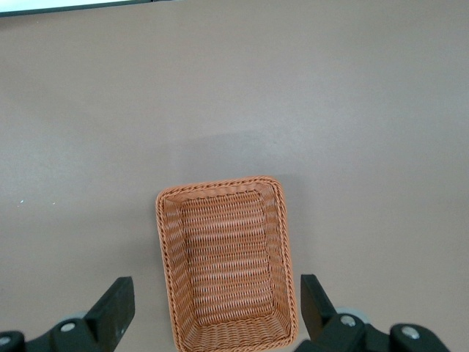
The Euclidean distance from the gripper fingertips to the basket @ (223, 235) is 44 cm.
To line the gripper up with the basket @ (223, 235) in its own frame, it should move 1 cm to the left and 11 cm down.
